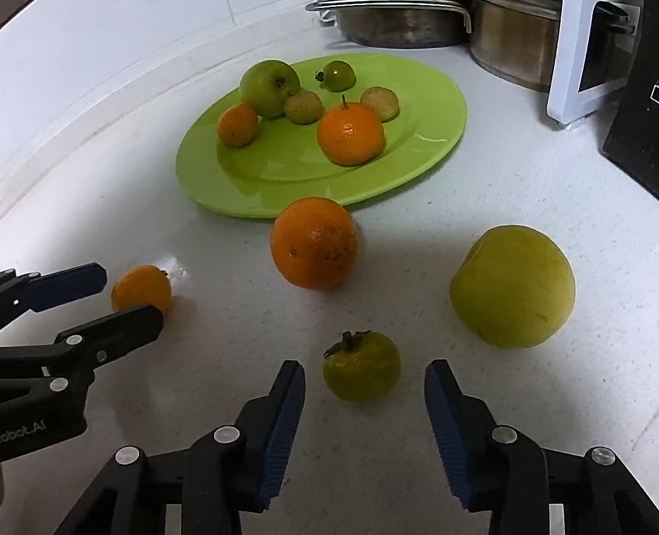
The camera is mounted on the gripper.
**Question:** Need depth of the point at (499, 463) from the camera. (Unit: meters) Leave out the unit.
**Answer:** 0.063

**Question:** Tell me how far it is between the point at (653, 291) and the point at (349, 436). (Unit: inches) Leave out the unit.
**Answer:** 7.0

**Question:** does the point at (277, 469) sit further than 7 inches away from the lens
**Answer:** No

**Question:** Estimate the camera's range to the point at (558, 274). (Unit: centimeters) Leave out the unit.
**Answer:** 10.5

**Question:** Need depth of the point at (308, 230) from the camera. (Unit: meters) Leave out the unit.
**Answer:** 0.149

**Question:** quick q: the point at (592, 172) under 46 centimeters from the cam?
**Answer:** Yes

